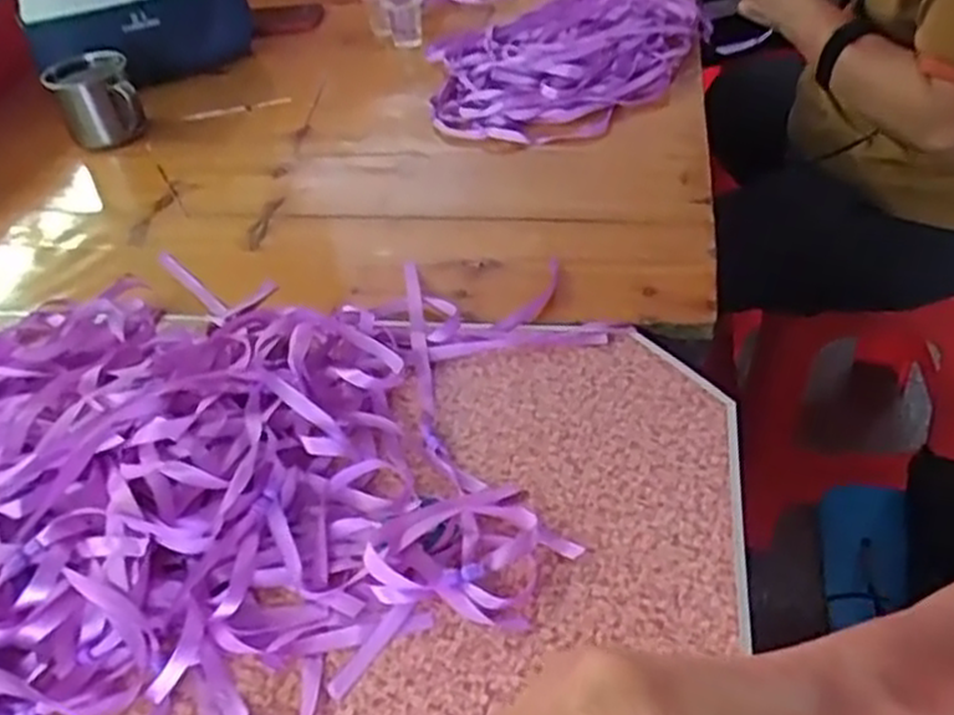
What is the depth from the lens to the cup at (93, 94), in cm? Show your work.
Edges: (78, 55), (111, 148)
Physical size across the line of sight: about 10.5 cm
Size in the image = sqrt((111 - 78)^2 + (148 - 55)^2) = 99 px
Focal length: about 840 px
Distance from the camera = focal length * physical size / size in the image = 840 * 10.5 / 99 = 89.1 cm
